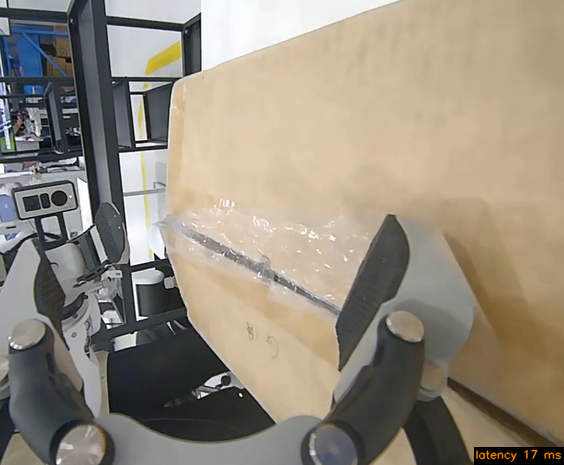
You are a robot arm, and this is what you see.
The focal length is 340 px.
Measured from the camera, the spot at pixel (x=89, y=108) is 31.2 inches away.
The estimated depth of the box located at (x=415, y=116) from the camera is 4.8 inches.
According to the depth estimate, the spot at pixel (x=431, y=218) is 4.8 inches from the camera.
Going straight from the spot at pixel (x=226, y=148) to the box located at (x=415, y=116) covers 5.1 inches.
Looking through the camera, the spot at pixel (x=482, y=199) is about 4.3 inches away.
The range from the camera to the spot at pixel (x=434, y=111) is 4.6 inches.
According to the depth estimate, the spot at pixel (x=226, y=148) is 8.7 inches from the camera.
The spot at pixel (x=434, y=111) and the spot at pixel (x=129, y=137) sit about 63.8 inches from each other.
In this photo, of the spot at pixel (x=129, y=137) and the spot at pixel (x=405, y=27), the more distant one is the spot at pixel (x=129, y=137).
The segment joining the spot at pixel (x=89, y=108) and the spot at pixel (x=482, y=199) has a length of 36.8 inches.
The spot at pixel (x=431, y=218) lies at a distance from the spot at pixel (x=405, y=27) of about 2.6 inches.
